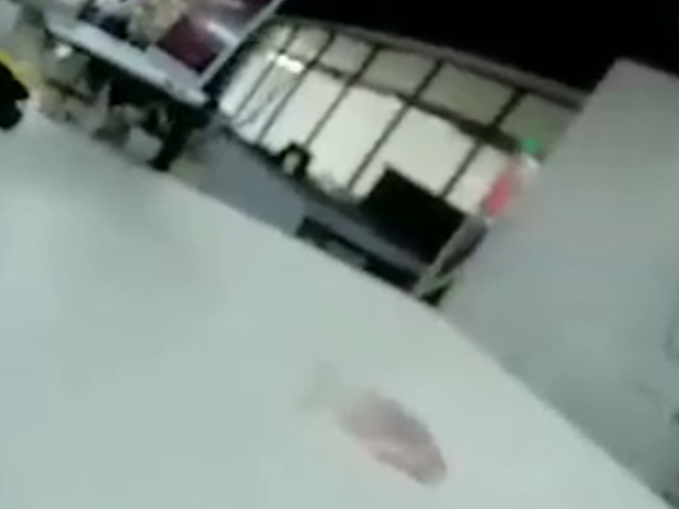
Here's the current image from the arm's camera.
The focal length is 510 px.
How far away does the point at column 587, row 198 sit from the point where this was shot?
2.71 m

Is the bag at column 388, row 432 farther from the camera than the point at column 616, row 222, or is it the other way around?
The point at column 616, row 222

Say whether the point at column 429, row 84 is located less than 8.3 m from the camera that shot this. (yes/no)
Yes

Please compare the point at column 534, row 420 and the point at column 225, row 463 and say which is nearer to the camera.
The point at column 225, row 463

